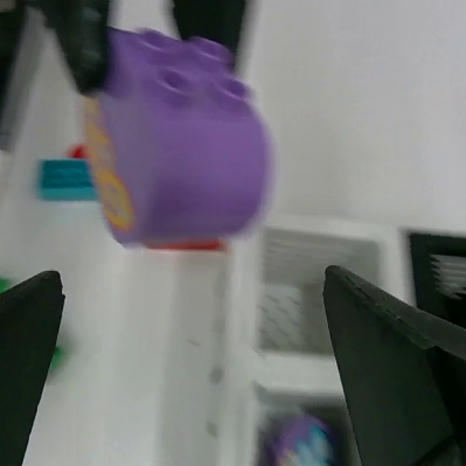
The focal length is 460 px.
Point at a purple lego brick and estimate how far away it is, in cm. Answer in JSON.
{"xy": [187, 138], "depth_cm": 10.1}
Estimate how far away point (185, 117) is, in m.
0.102
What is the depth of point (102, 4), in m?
0.113
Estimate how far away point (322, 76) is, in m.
0.506
